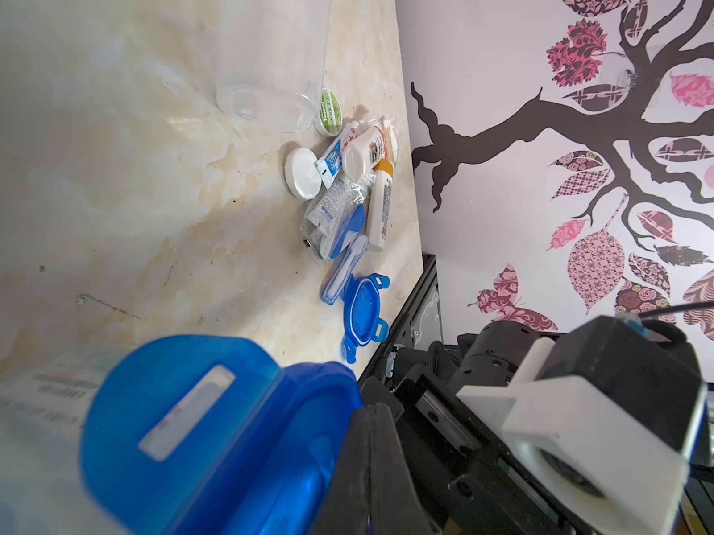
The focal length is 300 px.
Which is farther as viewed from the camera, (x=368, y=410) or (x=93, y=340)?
(x=93, y=340)

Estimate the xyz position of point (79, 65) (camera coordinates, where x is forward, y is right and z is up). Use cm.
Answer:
(14.4, -13.3, 9.1)

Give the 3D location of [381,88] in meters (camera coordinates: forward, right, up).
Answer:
(0.449, 0.038, 0.258)

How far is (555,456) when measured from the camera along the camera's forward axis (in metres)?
0.09

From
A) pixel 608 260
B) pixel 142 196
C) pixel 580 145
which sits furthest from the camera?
pixel 608 260

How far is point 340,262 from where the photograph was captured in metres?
0.36

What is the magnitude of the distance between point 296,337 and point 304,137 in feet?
0.61

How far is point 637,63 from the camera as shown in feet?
1.47

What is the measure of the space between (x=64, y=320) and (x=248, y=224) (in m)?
0.12

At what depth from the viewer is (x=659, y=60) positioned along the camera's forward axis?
0.43 metres

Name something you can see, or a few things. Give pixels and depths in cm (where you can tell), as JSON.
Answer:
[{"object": "loose blue lid", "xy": [363, 315], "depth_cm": 41.6}, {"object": "empty clear canister", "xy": [271, 60]}]

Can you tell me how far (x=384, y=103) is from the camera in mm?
463

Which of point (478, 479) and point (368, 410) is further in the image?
point (478, 479)

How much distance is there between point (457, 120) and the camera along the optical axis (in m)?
0.59

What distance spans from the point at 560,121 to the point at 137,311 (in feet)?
2.16

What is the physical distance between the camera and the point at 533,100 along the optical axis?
525 millimetres

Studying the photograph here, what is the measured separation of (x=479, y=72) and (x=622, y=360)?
610 mm

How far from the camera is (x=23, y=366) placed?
0.14m
